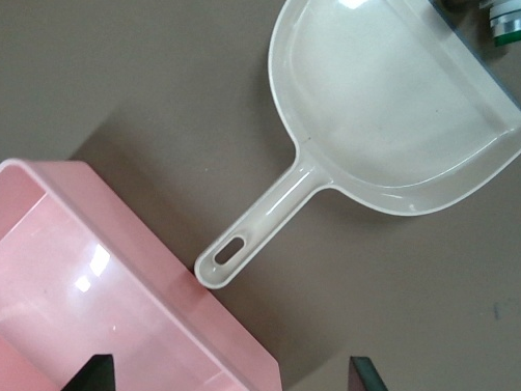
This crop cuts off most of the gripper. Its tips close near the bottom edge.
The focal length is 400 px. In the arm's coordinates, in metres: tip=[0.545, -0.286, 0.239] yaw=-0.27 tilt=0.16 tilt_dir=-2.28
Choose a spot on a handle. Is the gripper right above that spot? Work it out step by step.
Handle: at (238, 245)
Going straight down, the gripper lands at: (261, 235)
Offset right in the image ≈ -0.017 m
Offset up in the image ≈ 0.008 m (as if seen from straight overhead; perspective puts the point's pixel below the landing spot)
Image right, in the arm's axes = (cos(yaw), sin(yaw)) = (cos(-0.27), sin(-0.27)) = (0.964, -0.267)
Image up, in the arm's axes = (-sin(yaw), cos(yaw)) = (0.267, 0.964)
Move = offset right * image right + offset up * image up = -0.017 * (0.964, -0.267) + 0.008 * (0.267, 0.964) = (-0.014, 0.012) m
New position = tip + move = (0.545, -0.286) + (-0.014, 0.012) = (0.531, -0.274) m
Length of the move = sqrt((-0.014)^2 + 0.012^2) = 0.018 m
Lined up (within 0.02 m)? 0.018 < 0.02, so yes
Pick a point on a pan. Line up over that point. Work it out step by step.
Pan: at (396, 119)
Going straight down, the gripper lands at: (261, 235)
Offset right in the image ≈ 0.125 m
Offset up in the image ≈ 0.108 m
Image right, in the arm's axes = (cos(yaw), sin(yaw)) = (cos(-0.27), sin(-0.27)) = (0.964, -0.267)
Image up, in the arm's axes = (-sin(yaw), cos(yaw)) = (0.267, 0.964)
Move = offset right * image right + offset up * image up = 0.125 * (0.964, -0.267) + 0.108 * (0.267, 0.964) = (0.149, 0.071) m
New position = tip + move = (0.545, -0.286) + (0.149, 0.071) = (0.694, -0.215) m
Length of the move = sqrt(0.149^2 + 0.071^2) = 0.165 m
Lined up before moving (within 0.02 m)? 0.165 >= 0.02, so no
